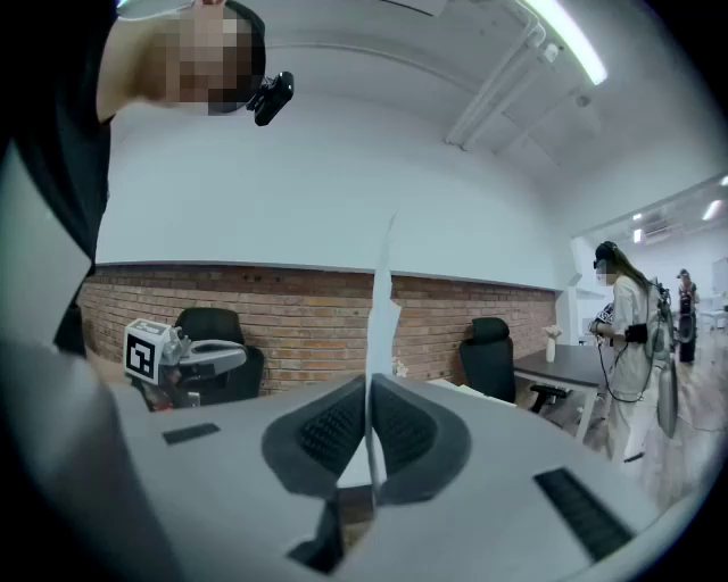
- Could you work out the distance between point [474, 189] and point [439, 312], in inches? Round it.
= 47
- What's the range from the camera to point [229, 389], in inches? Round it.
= 25
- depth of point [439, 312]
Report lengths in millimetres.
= 1125
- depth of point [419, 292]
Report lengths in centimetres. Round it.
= 111
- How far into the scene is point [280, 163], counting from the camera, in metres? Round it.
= 0.87
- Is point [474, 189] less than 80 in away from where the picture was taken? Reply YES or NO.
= YES.
